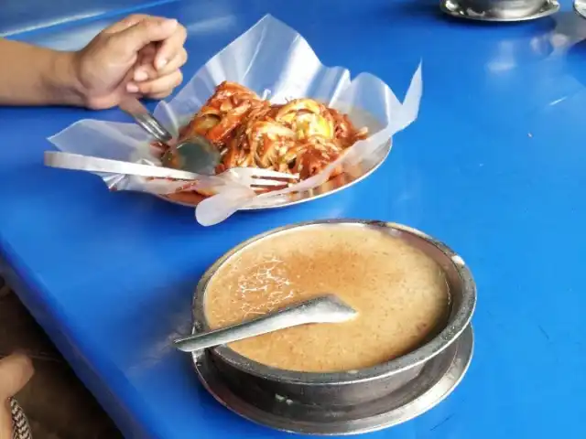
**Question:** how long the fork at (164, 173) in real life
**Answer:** 183mm

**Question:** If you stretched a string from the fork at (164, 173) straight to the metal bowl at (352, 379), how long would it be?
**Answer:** 311mm

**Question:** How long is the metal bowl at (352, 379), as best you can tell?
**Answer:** 148mm

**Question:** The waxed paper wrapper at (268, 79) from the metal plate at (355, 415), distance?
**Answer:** 513mm

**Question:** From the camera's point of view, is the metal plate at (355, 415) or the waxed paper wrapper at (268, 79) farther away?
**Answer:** the waxed paper wrapper

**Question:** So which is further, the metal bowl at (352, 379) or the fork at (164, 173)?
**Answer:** the fork

